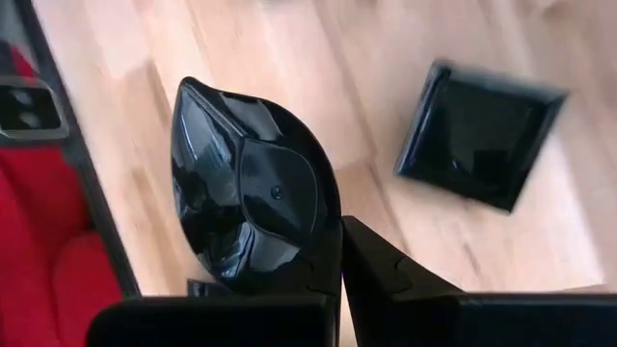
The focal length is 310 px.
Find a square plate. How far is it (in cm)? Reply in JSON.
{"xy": [485, 114], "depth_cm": 16.0}
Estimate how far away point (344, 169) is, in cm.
19.4
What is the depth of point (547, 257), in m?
0.17
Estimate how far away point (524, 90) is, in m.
0.16
